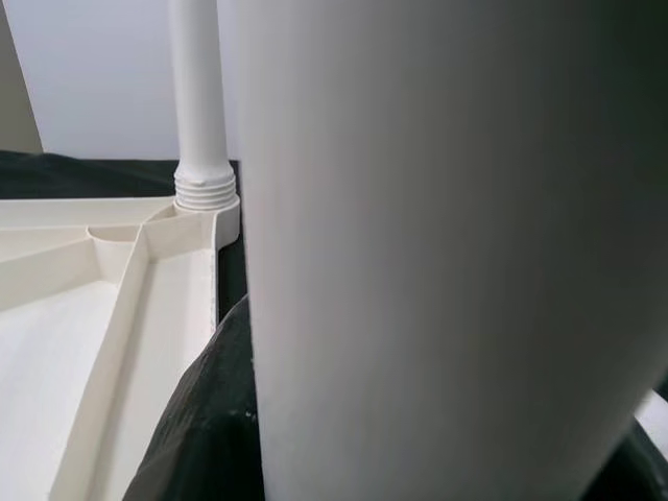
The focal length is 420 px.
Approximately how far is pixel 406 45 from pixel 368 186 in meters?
0.015

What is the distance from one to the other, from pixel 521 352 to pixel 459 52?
3.7 centimetres

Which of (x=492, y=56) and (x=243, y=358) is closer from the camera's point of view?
(x=492, y=56)

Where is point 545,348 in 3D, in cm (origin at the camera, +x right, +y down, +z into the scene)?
(2.7, 1.3, 5.4)

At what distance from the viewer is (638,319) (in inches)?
2.13

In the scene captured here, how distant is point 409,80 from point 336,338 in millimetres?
33

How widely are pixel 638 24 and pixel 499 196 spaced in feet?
0.067

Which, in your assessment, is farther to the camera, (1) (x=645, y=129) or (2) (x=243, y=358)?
(2) (x=243, y=358)

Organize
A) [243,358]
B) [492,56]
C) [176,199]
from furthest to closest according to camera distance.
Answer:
[176,199] → [243,358] → [492,56]

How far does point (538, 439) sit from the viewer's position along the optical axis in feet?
0.198

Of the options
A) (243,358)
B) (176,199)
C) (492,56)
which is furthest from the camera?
(176,199)

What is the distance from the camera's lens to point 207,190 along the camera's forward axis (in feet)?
1.189

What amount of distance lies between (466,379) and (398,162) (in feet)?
0.097

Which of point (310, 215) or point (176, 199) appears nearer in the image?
point (310, 215)

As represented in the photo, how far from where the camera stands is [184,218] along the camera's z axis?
1.164 feet

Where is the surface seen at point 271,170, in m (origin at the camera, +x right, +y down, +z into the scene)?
(-0.008, -0.010, 0.056)

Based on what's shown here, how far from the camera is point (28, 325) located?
0.278 m

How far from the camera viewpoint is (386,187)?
4.9 centimetres

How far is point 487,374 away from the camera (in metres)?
0.055

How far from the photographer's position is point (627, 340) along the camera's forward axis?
0.183 feet

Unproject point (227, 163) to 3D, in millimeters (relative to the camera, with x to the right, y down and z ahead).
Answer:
(-96, -73, 381)

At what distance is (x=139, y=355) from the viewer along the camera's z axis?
0.842ft

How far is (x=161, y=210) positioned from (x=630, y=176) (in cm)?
36.6
